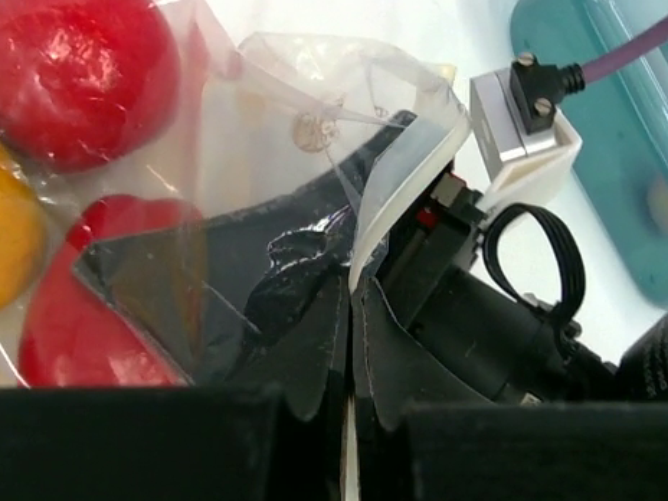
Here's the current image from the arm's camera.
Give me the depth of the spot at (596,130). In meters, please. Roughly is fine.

about 0.41 m

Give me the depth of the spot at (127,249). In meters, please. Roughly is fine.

about 0.18 m

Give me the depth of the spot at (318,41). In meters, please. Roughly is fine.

about 0.33 m

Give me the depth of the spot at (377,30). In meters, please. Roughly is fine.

about 0.36 m

